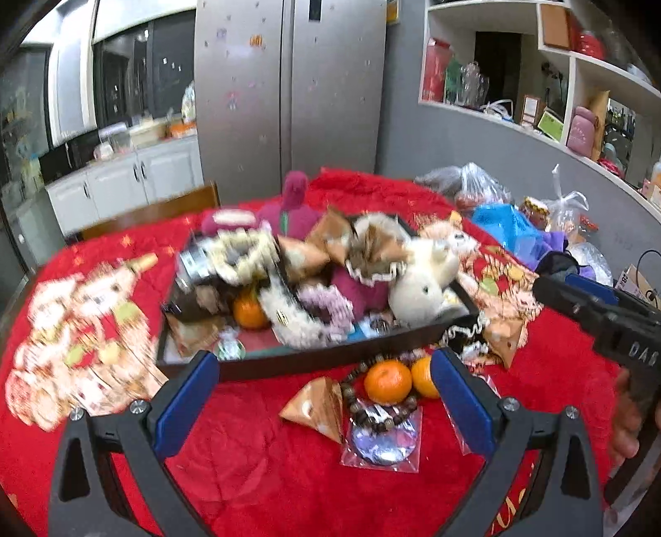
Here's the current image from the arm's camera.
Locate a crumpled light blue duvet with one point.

I don't see any crumpled light blue duvet in this image.

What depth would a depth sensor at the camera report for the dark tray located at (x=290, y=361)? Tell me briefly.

Depth: 19.4 cm.

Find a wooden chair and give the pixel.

(x=157, y=212)

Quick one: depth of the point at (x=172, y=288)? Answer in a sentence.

It's 23.3 cm away.

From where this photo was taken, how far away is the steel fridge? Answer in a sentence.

I'd estimate 95.0 cm.

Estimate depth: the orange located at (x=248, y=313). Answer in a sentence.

I'd say 22.5 cm.

